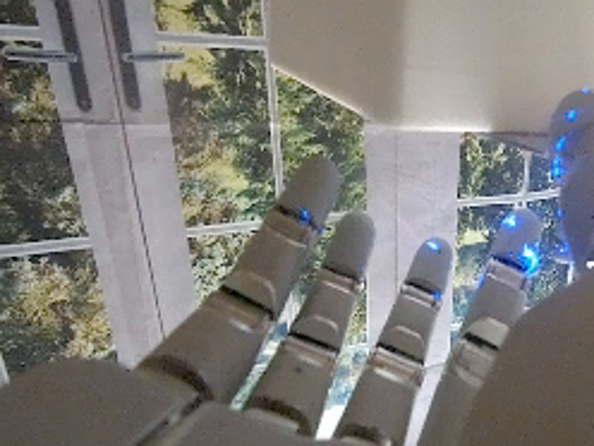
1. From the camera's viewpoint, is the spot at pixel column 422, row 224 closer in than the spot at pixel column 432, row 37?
No
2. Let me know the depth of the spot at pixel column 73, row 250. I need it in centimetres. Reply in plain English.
Looks like 69 cm.
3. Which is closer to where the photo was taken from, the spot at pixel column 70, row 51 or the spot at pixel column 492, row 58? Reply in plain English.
The spot at pixel column 492, row 58 is nearer.
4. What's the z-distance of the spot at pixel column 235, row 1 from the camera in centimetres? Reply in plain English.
Roughly 66 cm from the viewpoint.
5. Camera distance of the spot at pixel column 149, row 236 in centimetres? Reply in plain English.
The spot at pixel column 149, row 236 sits about 70 cm away.
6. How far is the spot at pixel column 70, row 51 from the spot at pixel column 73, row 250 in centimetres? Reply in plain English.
That's roughly 19 cm.
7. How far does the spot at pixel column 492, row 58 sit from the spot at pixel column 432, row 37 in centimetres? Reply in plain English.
It's about 2 cm.
